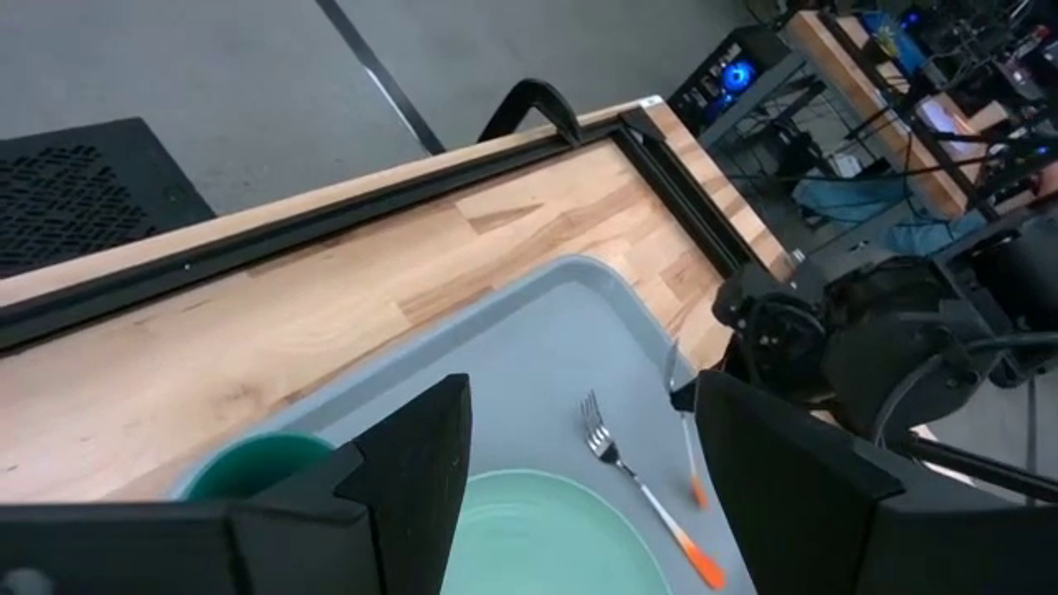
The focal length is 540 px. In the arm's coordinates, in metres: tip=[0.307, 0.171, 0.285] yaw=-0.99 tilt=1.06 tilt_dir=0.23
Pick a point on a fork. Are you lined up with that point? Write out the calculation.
Fork: pixel (600, 440)
Going straight down, the gripper lands at: (295, 578)
Gap right in the image ≈ 0.227 m
Gap up in the image ≈ 0.126 m
Image right, in the arm's axes = (cos(yaw), sin(yaw)) = (cos(-0.99), sin(-0.99)) = (0.549, -0.836)
Image up, in the arm's axes = (-sin(yaw), cos(yaw)) = (0.836, 0.549)
Move = gap right * image right + gap up * image up = 0.227 * (0.549, -0.836) + 0.126 * (0.836, 0.549) = (0.230, -0.121) m
Target = tip + move = (0.307, 0.171) + (0.230, -0.121) = (0.537, 0.050) m
Distance to move = sqrt(0.230^2 + (-0.121)^2) = 0.260 m
Lined up (within 0.02 m)? 0.260 >= 0.02, so no
